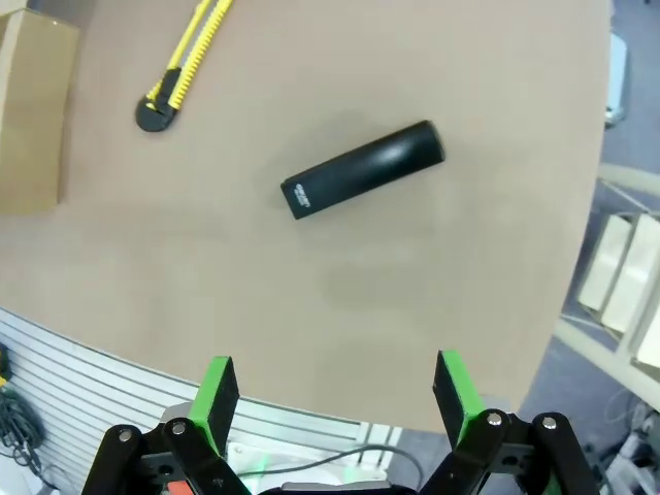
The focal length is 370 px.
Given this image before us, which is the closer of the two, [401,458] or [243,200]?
[243,200]

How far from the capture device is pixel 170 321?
12.80 inches

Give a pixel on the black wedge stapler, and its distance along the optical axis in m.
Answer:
(363,170), 0.236 m

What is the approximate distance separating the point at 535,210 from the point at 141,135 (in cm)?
34.3

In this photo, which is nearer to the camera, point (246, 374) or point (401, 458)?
point (246, 374)

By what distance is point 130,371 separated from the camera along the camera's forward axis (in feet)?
1.63

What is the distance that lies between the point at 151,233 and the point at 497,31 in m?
0.34

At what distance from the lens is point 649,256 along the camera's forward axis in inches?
28.64

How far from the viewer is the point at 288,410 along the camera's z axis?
0.49 metres

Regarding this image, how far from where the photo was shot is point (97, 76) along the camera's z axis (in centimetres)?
27.4

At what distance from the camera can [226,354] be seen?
32.8 cm

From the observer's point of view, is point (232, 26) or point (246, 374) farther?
point (246, 374)

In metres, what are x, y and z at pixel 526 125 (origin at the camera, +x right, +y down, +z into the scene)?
(0.160, -0.105, 0.264)

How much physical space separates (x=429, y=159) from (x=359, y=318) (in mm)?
148

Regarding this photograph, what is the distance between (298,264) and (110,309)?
0.661 ft

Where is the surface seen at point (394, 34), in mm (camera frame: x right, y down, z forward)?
(50, -172, 254)

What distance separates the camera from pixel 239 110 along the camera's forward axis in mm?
276

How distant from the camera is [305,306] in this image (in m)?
0.31
